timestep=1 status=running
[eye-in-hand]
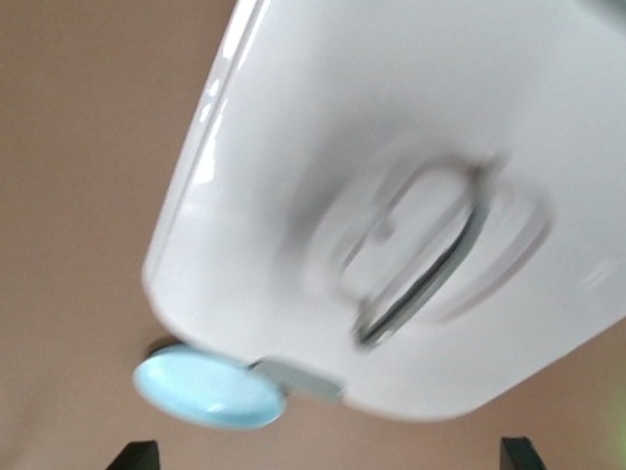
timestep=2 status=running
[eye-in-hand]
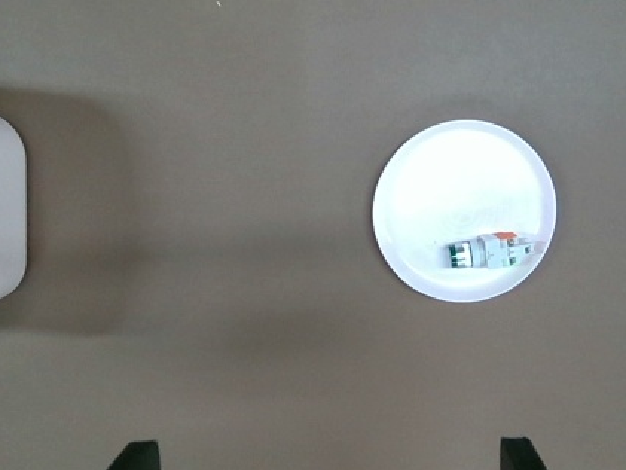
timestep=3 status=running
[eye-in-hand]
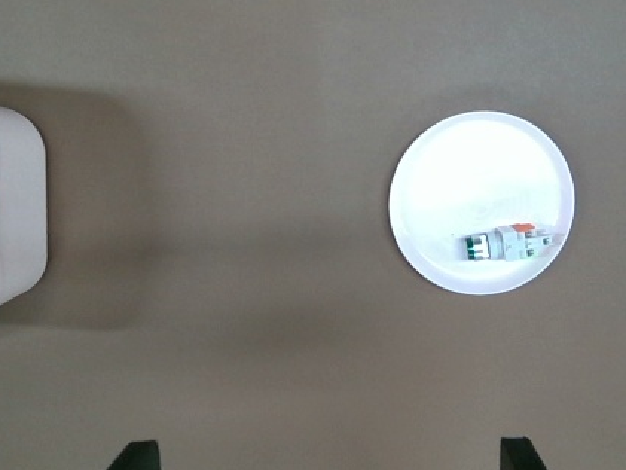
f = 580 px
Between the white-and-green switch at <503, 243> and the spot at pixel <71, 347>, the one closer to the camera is the white-and-green switch at <503, 243>.
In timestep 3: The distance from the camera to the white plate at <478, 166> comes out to 56.9 cm.
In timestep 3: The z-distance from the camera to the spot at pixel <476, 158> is 56.8 cm.
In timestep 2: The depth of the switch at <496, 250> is 55.1 cm.
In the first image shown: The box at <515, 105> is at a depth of 21.0 cm.
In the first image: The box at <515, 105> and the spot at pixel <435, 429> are 60.6 cm apart.
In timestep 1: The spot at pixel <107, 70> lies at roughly 42.3 cm from the camera.
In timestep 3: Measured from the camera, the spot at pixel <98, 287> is 64.8 cm away.
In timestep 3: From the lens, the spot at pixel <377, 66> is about 57.1 cm away.
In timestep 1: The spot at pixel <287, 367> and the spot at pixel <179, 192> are 14.9 cm apart.
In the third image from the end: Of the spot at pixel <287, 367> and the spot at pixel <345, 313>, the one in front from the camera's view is the spot at pixel <345, 313>.
